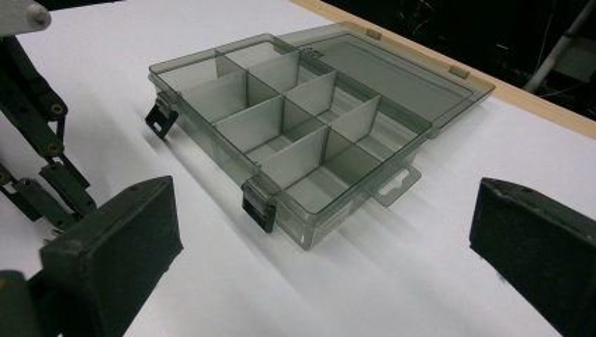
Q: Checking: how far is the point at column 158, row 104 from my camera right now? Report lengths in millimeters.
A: Roughly 242 mm.
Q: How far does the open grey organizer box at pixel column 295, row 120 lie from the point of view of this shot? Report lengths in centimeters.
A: Roughly 24.0 cm.
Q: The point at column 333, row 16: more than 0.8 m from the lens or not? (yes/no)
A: No.
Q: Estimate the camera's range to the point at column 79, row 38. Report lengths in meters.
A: Roughly 0.366 m.
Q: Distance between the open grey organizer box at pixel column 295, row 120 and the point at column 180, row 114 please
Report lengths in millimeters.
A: Somewhere around 90 mm.
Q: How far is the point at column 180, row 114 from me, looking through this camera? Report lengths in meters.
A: About 0.237 m from the camera.
